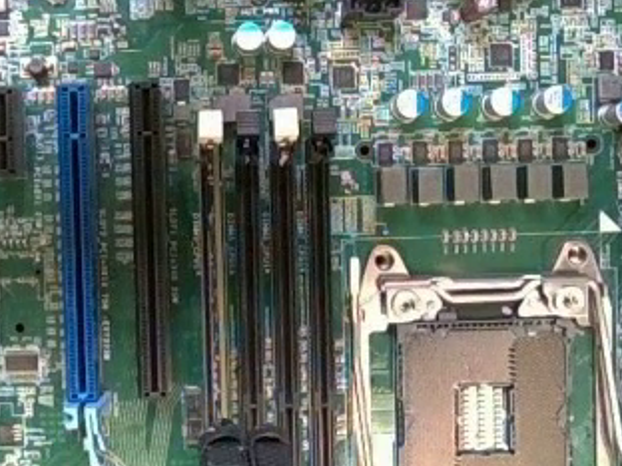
How far is the processor socket at (479, 397) to the spot at (92, 100)? Reply in plain English.
About 14.3 cm, straight-line.

From the viewpoint of this shot, is the spot at (341, 255) under 10 cm away?
No

distance camera the processor socket at (479, 397)
Reply in plain English.
Approximately 24.1 cm.

What is the distance between the camera and the spot at (519, 48)? Reply in plain English.
Around 24.3 cm.

